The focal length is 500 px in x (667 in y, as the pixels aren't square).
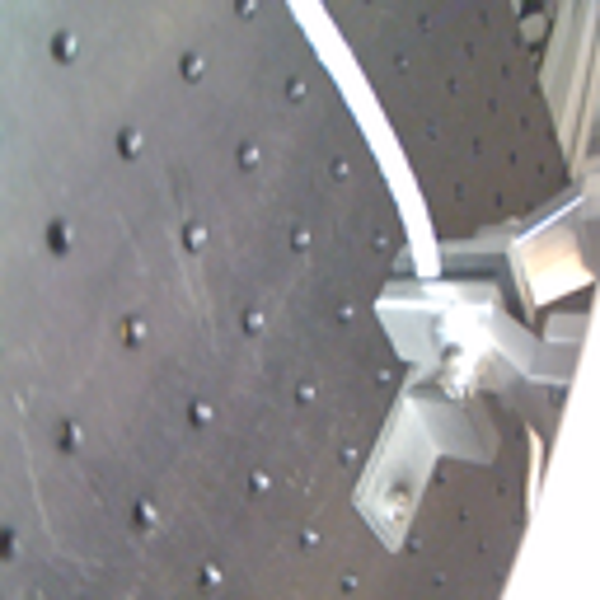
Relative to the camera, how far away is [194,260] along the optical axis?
0.129m

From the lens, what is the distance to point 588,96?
35.6cm

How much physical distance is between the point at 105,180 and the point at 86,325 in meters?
0.027

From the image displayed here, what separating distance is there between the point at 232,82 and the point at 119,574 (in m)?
0.105

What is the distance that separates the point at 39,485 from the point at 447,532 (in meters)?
0.163

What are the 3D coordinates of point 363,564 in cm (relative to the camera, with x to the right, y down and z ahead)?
(2.4, 7.0, 16.8)

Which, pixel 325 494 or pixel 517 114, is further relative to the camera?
pixel 517 114

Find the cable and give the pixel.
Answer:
(382, 157)

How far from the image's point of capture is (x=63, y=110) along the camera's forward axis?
0.107 meters

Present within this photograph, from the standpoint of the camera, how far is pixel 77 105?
11.0cm

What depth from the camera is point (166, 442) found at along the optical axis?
124 millimetres

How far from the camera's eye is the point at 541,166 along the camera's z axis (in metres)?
0.260

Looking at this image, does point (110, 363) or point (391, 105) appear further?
point (391, 105)

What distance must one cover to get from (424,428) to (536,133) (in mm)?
158

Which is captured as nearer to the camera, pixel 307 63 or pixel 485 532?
pixel 307 63

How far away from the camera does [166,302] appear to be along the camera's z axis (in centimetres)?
12.4

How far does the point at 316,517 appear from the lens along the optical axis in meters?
0.155

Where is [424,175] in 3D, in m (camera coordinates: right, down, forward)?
(0.050, -0.038, 0.189)
